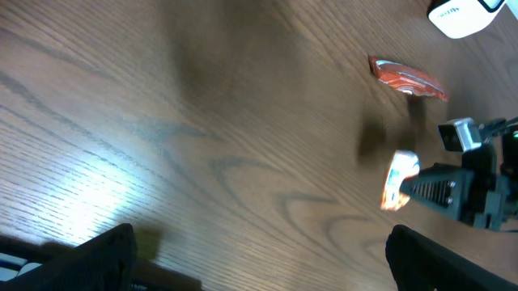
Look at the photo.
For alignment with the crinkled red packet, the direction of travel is right.
